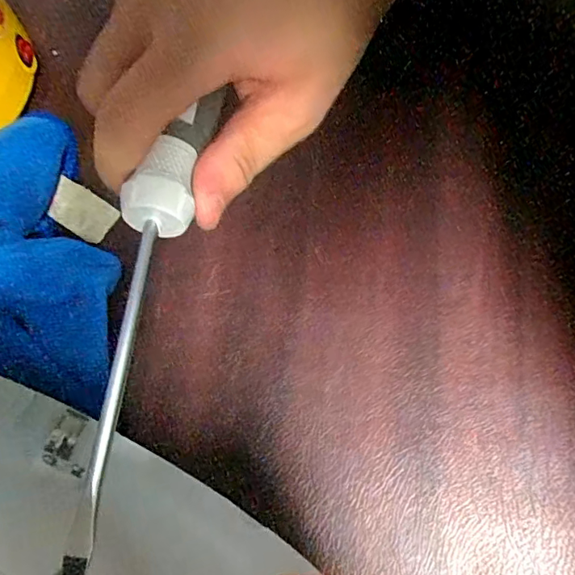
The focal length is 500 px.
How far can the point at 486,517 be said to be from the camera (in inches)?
10.15

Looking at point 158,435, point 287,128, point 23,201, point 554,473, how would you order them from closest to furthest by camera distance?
point 287,128
point 554,473
point 158,435
point 23,201

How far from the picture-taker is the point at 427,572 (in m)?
0.25

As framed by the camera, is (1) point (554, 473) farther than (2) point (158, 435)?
No

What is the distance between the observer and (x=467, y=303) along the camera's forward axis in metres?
0.29

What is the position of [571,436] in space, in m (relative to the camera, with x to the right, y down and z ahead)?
(0.148, 0.078, 0.263)

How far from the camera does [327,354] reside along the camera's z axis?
11.54 inches

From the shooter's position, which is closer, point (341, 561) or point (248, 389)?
point (341, 561)

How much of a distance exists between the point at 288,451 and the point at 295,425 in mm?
14

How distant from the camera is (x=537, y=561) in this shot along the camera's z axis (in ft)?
0.81

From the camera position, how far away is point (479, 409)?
272 millimetres

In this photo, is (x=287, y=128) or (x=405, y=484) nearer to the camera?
(x=287, y=128)

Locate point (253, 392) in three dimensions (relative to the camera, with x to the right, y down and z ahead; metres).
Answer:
(-0.020, 0.061, 0.292)

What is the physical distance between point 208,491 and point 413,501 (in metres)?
0.11

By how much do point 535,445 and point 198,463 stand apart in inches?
7.17

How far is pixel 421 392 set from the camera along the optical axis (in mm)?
279

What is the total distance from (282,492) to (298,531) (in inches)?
0.83

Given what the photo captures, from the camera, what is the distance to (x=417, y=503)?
0.864ft

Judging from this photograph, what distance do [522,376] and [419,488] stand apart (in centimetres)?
8.3

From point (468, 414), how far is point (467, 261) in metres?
0.09

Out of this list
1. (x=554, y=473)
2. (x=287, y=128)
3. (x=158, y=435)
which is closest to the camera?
(x=287, y=128)

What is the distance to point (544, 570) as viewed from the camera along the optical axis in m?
0.25

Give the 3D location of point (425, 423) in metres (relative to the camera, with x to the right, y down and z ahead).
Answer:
(0.075, 0.074, 0.274)
